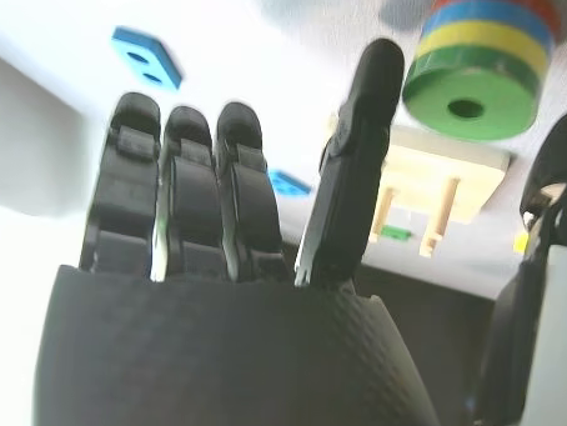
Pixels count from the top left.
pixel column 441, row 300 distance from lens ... 95 centimeters
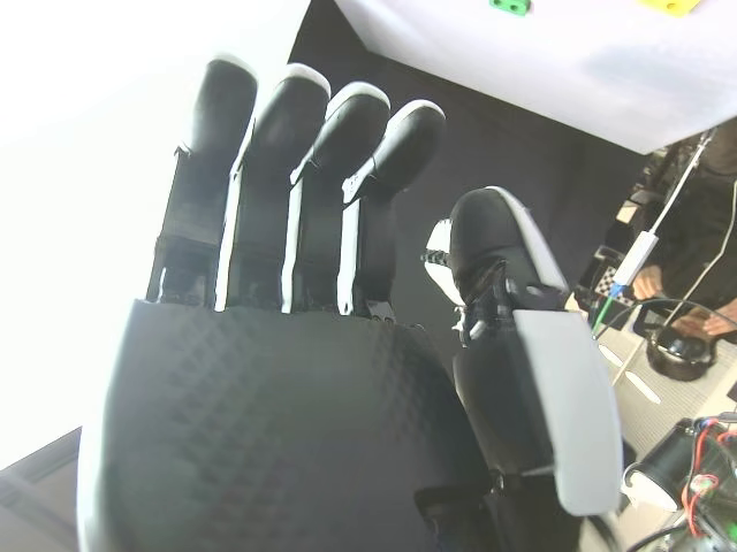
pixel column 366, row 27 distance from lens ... 70 centimeters
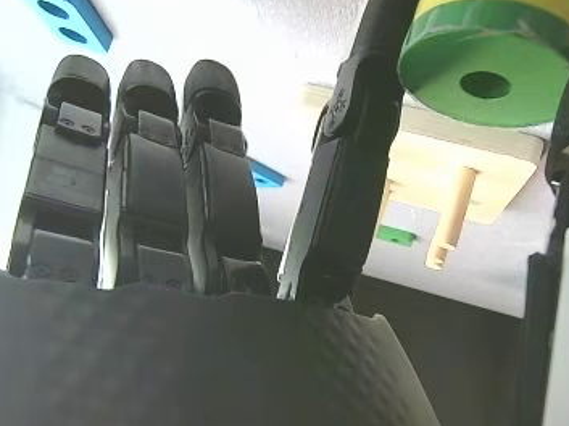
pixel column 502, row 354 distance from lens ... 100 centimeters
